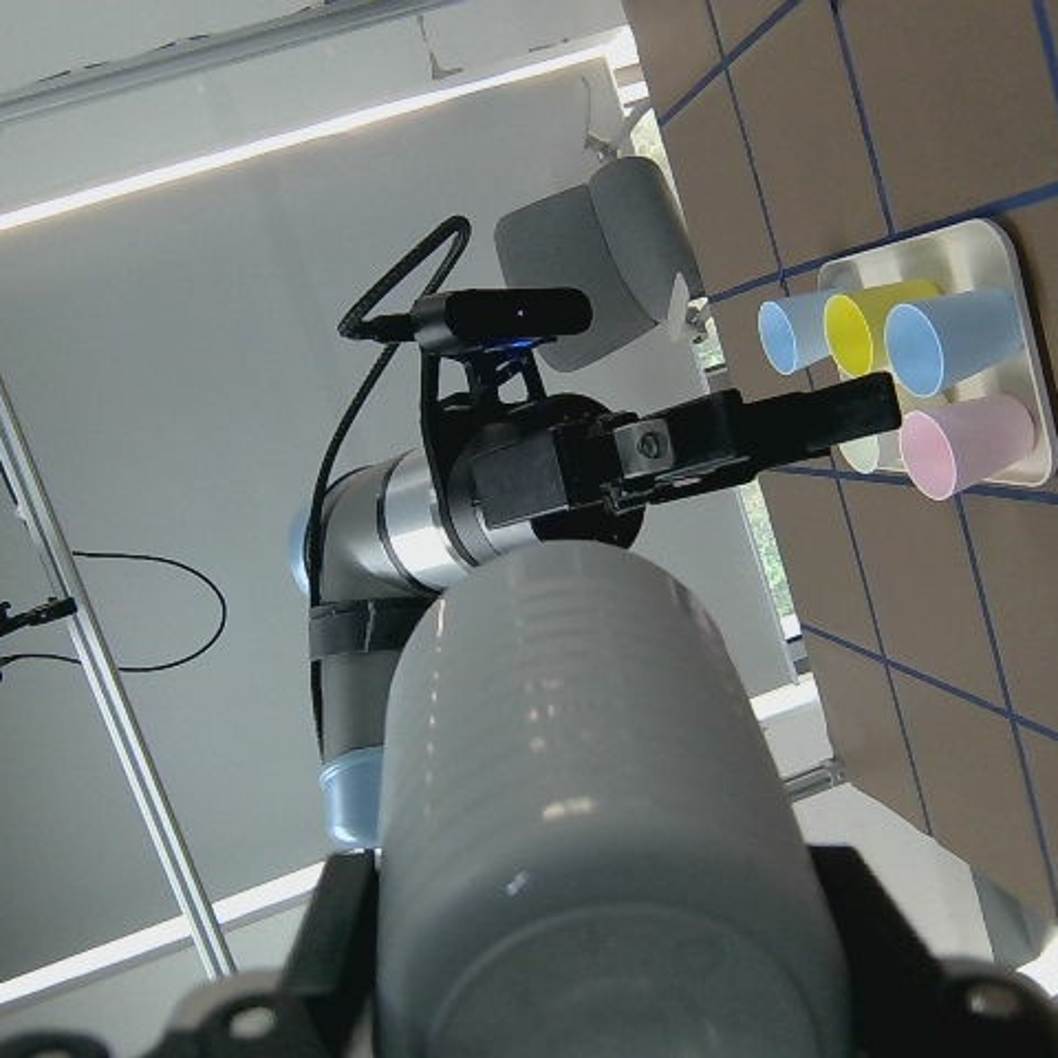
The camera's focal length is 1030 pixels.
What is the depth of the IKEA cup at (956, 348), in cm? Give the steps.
Actual size ≈ 6.7 cm
Edges: (946, 295), (962, 379)
Size in the image = √((962 - 946)² + (379 - 295)²) = 86 px
Distance from the camera = focal length · actual size / size in the image = 1030 · 6.7 / 86 = 80.2 cm
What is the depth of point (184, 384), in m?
2.389
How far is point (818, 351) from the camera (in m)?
1.002
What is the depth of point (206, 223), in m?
2.346
